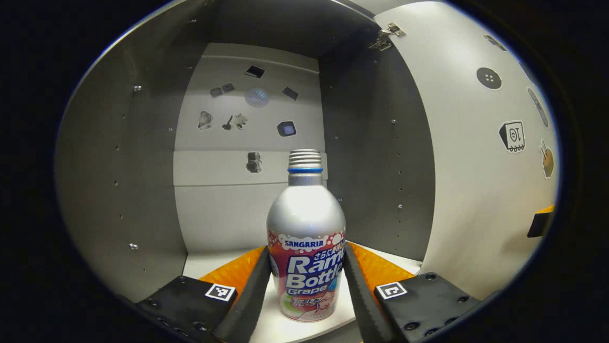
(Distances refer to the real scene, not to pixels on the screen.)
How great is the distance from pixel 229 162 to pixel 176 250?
22.8 centimetres

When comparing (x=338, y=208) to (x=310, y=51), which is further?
(x=310, y=51)

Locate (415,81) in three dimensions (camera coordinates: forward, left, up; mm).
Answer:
(183, -173, 160)

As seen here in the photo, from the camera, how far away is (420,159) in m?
0.213

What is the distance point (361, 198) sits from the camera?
32.5cm

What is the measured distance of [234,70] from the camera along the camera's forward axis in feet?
1.056

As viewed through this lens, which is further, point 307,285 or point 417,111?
point 417,111

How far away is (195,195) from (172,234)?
0.340ft

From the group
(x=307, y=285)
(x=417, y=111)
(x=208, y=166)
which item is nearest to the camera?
(x=307, y=285)

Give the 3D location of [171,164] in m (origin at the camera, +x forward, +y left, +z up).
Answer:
(0.248, 0.255, 0.014)

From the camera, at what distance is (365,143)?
1.031 feet

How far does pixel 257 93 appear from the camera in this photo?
35.5cm

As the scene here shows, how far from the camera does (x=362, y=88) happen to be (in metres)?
0.303

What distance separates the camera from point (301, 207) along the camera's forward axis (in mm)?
112

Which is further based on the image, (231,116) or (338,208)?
(231,116)

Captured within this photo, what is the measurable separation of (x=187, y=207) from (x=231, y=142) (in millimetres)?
178

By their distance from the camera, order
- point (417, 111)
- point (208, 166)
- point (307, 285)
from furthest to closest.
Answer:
point (208, 166) → point (417, 111) → point (307, 285)

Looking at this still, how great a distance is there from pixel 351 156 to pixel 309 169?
25.1 centimetres

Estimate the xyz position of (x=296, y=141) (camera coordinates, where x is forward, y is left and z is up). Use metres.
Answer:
(0.399, 0.020, 0.081)

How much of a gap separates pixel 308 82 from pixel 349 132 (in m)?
0.229

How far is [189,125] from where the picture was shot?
0.278 m

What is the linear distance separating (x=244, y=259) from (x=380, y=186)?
0.260 meters

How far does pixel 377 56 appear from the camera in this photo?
0.246m
